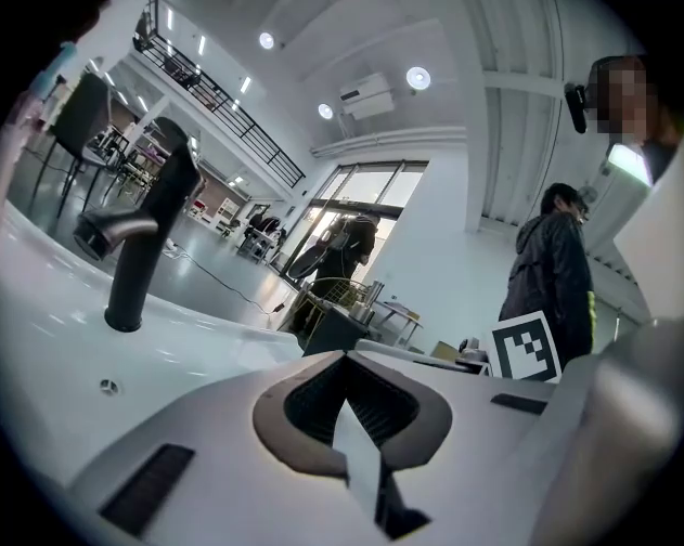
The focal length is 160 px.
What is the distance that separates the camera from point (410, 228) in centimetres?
255.0

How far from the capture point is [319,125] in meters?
4.408

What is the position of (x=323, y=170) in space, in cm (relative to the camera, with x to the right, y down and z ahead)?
(-64.4, -354.9, 509.6)

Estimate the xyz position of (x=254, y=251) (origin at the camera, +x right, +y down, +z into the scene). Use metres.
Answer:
(-2.294, -0.547, 3.972)

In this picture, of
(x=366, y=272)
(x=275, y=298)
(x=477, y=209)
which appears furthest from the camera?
(x=366, y=272)

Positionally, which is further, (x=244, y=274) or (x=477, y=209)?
(x=244, y=274)

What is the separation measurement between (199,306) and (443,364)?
1.374 m

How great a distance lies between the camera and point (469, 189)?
1429 mm

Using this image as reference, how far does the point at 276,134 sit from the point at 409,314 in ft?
21.018

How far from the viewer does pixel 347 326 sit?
18.8 cm

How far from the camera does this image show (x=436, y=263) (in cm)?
212.1

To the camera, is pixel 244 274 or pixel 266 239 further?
pixel 266 239

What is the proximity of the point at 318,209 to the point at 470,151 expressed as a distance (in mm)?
4156

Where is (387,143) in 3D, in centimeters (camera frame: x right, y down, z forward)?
(121.9, -348.5, 362.0)

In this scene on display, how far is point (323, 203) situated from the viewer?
4620mm

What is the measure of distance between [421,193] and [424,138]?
1718 mm

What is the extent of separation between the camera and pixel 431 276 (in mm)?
2096

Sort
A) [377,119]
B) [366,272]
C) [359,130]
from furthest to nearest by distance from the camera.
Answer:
[359,130] > [377,119] > [366,272]

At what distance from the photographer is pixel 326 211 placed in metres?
4.409

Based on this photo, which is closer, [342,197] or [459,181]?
[459,181]

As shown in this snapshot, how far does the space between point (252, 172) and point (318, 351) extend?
6.119 m

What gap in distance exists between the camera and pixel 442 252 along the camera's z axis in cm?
212.0

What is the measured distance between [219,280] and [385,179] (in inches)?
162.51
